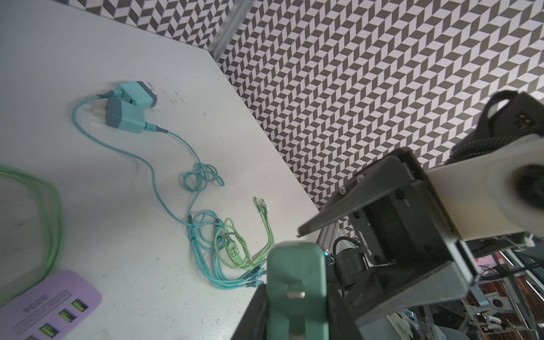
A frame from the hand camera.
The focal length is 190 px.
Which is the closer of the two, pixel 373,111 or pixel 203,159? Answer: pixel 203,159
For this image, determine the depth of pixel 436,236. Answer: The camera is 4.8 inches from pixel 436,236.
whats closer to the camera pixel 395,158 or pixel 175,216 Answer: Pixel 395,158.
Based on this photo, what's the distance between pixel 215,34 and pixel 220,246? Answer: It comes to 27.1 inches.
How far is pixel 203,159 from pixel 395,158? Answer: Somewhere around 15.8 inches.
